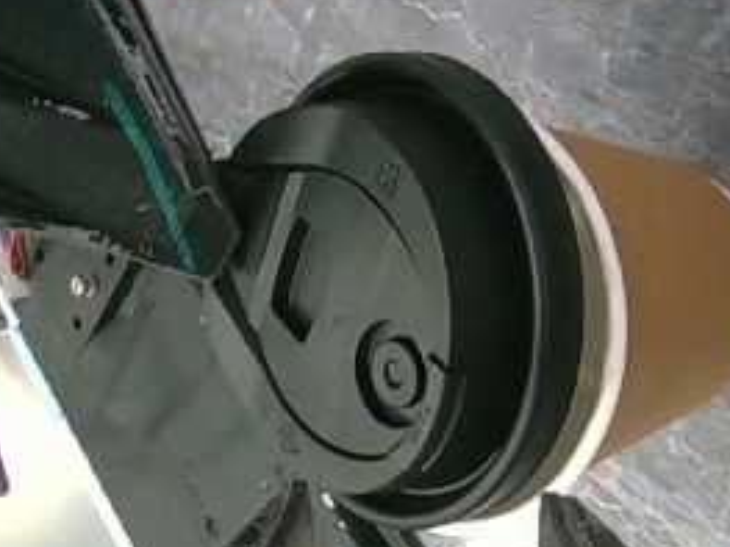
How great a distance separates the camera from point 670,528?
0.282 meters

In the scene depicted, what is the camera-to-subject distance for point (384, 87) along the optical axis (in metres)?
0.197

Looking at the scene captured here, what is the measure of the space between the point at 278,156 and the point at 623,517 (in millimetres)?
152

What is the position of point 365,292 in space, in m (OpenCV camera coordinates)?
(0.000, 0.004, 0.190)

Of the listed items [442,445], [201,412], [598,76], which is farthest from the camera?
[201,412]

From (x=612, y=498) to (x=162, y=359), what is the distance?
213 millimetres

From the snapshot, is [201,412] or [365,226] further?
[201,412]

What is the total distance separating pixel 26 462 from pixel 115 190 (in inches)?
14.70

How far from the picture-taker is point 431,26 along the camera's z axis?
335 mm

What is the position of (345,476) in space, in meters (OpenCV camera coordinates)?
(-0.003, 0.037, 0.197)

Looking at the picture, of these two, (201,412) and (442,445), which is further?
(201,412)

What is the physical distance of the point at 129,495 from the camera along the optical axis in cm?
46.5

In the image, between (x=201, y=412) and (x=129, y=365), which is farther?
(x=129, y=365)

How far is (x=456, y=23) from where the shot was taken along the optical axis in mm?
328

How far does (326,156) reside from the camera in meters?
0.194

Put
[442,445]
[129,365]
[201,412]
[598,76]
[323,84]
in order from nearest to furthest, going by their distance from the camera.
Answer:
[442,445]
[323,84]
[598,76]
[201,412]
[129,365]

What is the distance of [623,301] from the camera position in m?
0.185

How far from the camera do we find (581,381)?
17.9cm

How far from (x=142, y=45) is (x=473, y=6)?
0.160 metres

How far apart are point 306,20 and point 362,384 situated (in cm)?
21.0

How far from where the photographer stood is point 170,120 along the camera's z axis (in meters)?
0.192

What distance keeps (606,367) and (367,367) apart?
0.042 m

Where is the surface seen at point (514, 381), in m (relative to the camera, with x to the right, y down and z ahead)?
(0.025, 0.018, 0.177)
